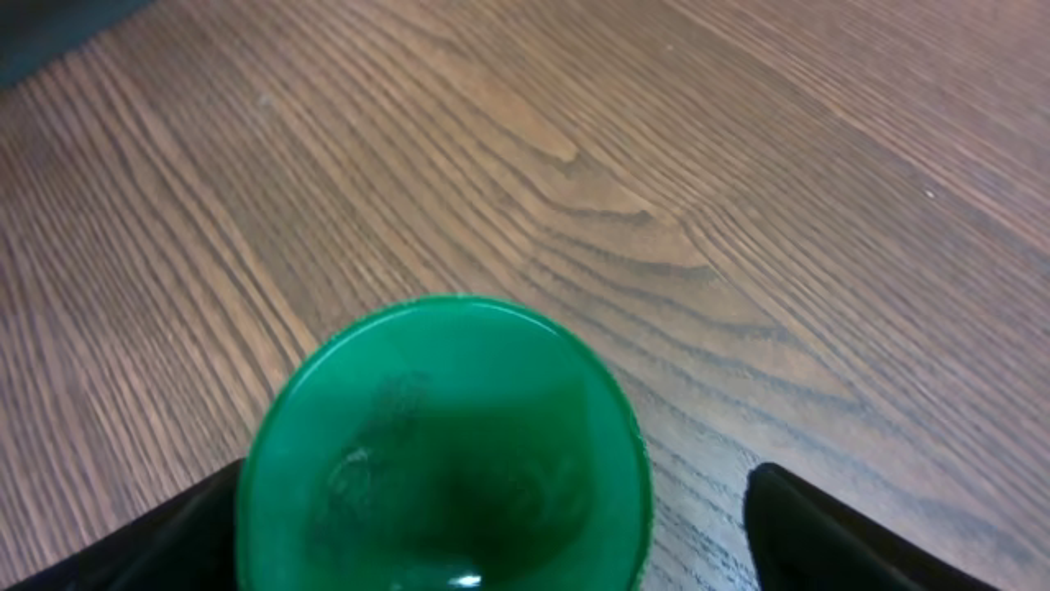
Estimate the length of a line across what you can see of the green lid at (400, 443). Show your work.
Real size: about 5.7 cm
Endpoints: (253, 443), (642, 443)
Size in the image = 642 - 253 = 389 px
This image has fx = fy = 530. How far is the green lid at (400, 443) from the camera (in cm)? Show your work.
Depth = focal length * real size / size in the image = 530 * 5.7 / 389 = 7.8 cm
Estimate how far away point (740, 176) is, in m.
0.20
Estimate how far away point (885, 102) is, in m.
0.21
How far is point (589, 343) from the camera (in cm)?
17.8
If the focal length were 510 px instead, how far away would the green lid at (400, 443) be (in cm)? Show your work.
Depth = focal length * real size / size in the image = 510 * 5.7 / 389 = 7.5 cm
